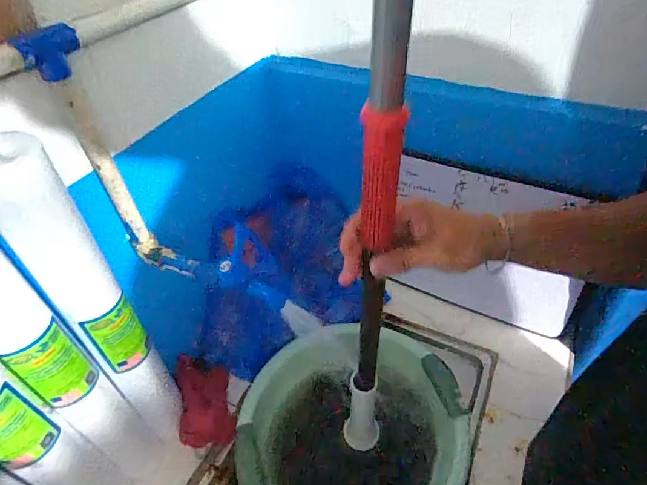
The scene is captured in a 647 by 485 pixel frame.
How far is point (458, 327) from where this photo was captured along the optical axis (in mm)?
774

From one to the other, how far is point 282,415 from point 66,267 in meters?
0.409

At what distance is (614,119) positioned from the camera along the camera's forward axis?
49.9 centimetres

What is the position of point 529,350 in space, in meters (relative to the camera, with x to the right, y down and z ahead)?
(0.360, 0.189, 0.718)

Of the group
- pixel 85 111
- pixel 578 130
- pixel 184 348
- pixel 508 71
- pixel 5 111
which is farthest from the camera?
pixel 184 348

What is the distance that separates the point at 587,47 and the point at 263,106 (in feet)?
1.474

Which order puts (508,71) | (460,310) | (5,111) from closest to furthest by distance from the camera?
1. (5,111)
2. (508,71)
3. (460,310)

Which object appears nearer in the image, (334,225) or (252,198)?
(252,198)

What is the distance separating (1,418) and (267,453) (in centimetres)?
36.0

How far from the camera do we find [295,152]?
73.4 centimetres

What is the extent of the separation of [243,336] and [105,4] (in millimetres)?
511

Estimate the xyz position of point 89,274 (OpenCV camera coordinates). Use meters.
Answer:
(-0.236, 0.032, 0.444)

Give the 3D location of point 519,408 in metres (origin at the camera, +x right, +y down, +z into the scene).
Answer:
(0.311, 0.261, 0.653)

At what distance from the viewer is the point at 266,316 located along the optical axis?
29.13 inches

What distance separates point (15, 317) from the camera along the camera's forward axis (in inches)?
16.33

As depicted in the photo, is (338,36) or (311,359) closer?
(338,36)

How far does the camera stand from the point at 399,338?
754 millimetres

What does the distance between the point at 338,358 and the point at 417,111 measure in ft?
1.434

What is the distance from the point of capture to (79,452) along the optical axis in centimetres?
52.9

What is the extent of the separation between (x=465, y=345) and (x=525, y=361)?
10.2cm

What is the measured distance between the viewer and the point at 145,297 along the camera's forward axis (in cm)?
67.0

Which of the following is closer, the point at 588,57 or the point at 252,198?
the point at 588,57

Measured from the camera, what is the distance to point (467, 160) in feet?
2.047
